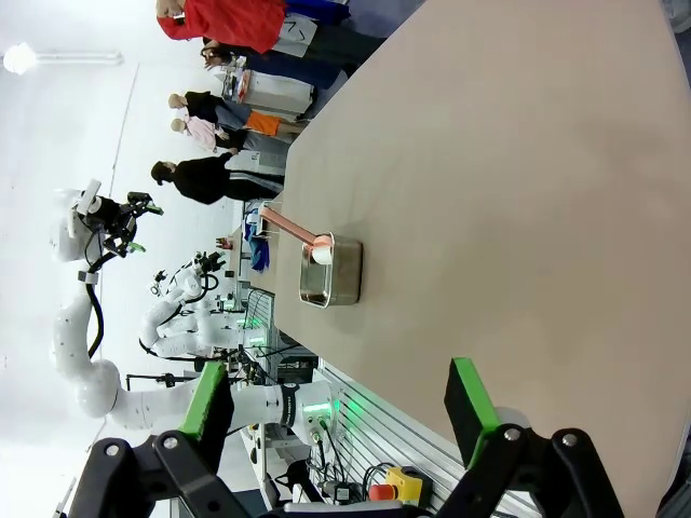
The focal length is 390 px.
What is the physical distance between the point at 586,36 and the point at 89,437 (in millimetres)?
6579

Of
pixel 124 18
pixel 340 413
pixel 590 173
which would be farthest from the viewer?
pixel 124 18

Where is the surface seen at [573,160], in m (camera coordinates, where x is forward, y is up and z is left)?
(0.279, 0.086, -0.187)

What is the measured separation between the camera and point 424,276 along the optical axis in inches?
18.65

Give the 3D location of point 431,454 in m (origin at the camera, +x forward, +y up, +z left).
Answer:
(0.649, -0.346, -0.154)

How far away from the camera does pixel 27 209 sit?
4201mm

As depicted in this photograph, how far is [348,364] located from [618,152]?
536 mm

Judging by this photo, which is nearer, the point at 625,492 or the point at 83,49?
the point at 625,492

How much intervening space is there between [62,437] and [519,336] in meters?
6.53

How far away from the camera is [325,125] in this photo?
0.91m

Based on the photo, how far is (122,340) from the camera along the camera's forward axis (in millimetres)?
5072

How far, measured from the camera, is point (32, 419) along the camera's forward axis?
4.17 m

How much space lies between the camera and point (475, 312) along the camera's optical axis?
38.2 cm

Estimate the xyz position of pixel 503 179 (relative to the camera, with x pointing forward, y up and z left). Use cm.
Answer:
(35.8, 8.4, -15.3)

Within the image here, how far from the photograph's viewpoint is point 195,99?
3.62m

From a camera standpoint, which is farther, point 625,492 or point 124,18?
point 124,18

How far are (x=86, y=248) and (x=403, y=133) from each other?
738 millimetres

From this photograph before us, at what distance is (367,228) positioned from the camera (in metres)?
0.64

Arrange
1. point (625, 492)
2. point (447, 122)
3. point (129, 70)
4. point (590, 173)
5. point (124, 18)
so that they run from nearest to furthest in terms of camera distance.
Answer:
point (625, 492) → point (590, 173) → point (447, 122) → point (124, 18) → point (129, 70)

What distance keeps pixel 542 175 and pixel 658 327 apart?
167 millimetres

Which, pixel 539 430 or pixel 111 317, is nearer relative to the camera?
pixel 539 430

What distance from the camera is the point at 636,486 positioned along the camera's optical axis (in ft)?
0.62

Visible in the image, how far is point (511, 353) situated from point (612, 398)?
0.372 ft
